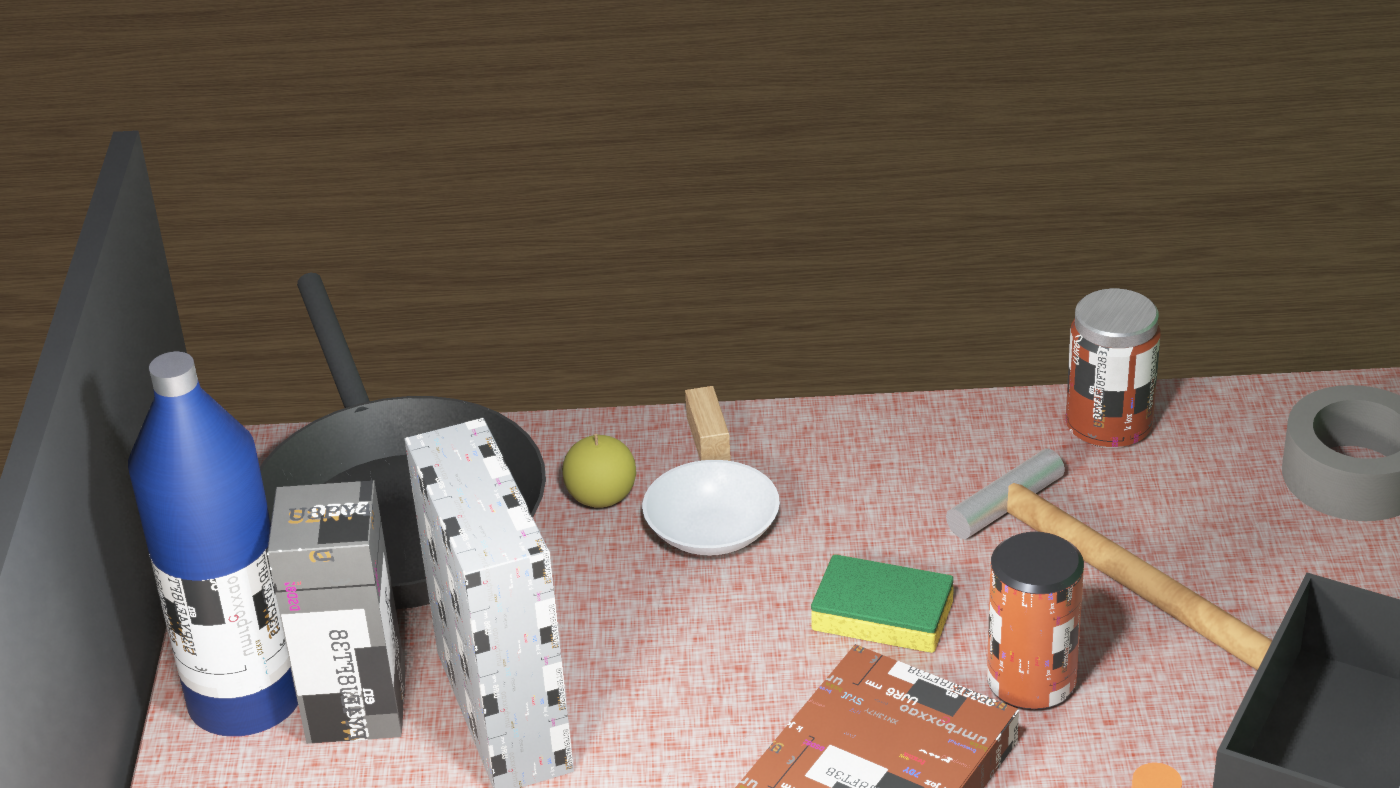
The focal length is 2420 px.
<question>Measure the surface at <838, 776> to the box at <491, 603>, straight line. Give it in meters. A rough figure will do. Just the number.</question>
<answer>0.3</answer>
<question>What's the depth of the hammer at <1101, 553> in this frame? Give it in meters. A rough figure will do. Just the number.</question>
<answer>1.9</answer>
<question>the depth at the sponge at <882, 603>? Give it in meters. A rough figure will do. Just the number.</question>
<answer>1.8</answer>
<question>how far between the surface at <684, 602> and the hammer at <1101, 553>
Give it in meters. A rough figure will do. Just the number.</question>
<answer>0.3</answer>
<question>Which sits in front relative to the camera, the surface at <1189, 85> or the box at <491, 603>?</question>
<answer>box at <491, 603></answer>
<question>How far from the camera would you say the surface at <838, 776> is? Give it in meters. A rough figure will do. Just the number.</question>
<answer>1.7</answer>
